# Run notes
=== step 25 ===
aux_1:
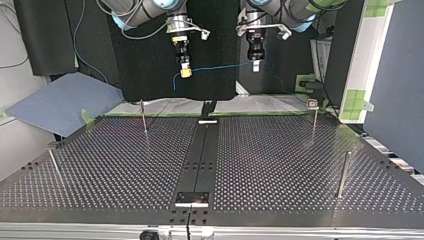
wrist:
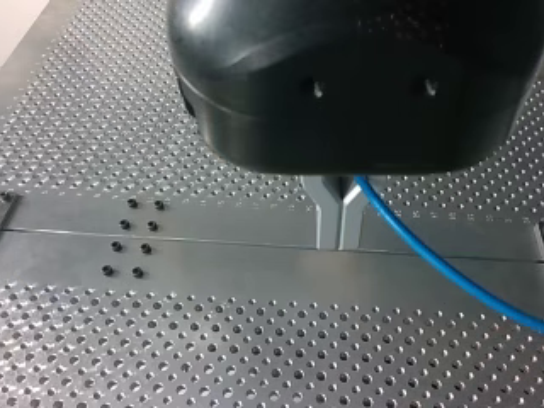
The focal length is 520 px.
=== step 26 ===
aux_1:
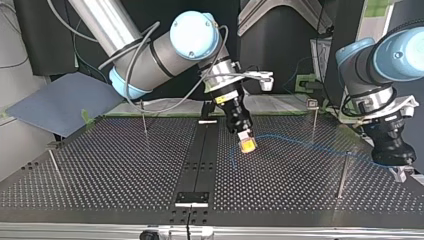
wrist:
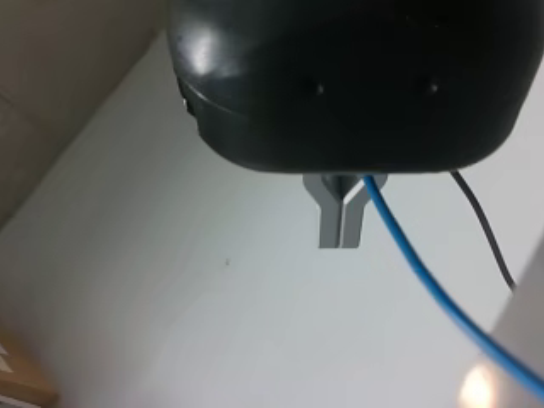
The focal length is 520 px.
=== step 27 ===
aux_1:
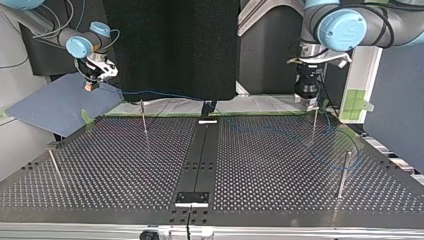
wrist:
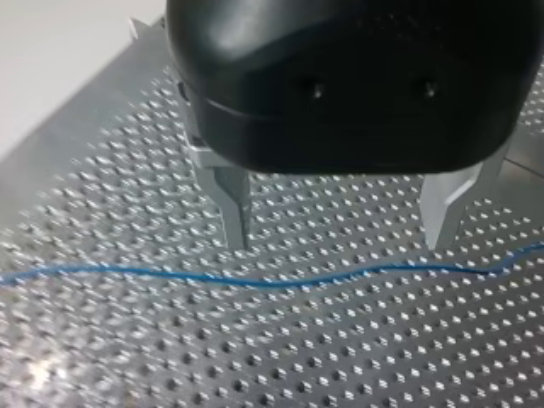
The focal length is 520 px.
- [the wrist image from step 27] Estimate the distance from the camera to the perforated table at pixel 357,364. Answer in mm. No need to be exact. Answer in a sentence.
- Seen from the camera, the perforated table at pixel 357,364 lies at a depth of 376 millimeters.
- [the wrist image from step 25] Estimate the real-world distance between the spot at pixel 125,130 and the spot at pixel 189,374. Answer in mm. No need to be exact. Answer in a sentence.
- The spot at pixel 125,130 and the spot at pixel 189,374 are 351 millimeters apart.
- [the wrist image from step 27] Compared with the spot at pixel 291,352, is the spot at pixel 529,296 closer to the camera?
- no
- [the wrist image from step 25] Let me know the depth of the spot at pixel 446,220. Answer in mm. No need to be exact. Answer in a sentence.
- The camera sees the spot at pixel 446,220 at a depth of 566 millimeters.
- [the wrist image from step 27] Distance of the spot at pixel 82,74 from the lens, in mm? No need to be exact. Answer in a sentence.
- Relative to the camera, the spot at pixel 82,74 sits at a depth of 505 millimeters.
